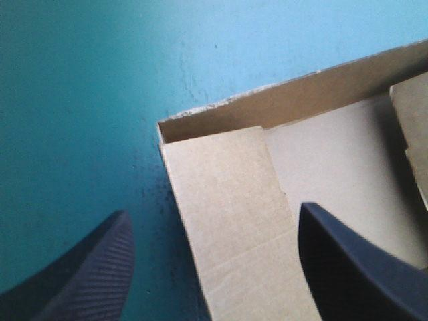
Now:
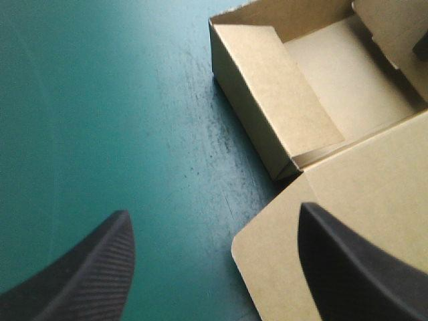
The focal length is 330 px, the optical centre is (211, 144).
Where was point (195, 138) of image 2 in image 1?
hidden
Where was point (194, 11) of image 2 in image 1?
[165, 48]
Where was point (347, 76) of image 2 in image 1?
[359, 189]
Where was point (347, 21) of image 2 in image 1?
[375, 101]
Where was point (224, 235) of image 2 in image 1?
out of view
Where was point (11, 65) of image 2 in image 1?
out of view
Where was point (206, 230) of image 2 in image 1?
out of view
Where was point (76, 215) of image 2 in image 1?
out of view
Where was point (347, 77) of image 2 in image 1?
[359, 190]
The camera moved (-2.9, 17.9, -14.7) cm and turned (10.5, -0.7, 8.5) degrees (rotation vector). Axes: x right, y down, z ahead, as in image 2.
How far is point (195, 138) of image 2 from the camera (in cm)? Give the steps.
In image 1: hidden, so can't triangulate
Depth ≈ 44.2 cm
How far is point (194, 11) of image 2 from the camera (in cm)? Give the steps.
In image 1: (165, 48)
Lens distortion: small
Without the rotation = (165, 48) rotated by (-10.5, 0.7, -8.5) degrees = (162, 118)
Shift in y = 118 − 11 = 107 px
Pixels from centre = 118 − 144 = -26 px
Depth = (focal length × move down − pixels from centre × move ahead) / shift = (330 × 17.9 − (-26) × (-14.7)) / 107 = (5907 − 382.2) / 107 = 5524.8 / 107 = 51.6 cm
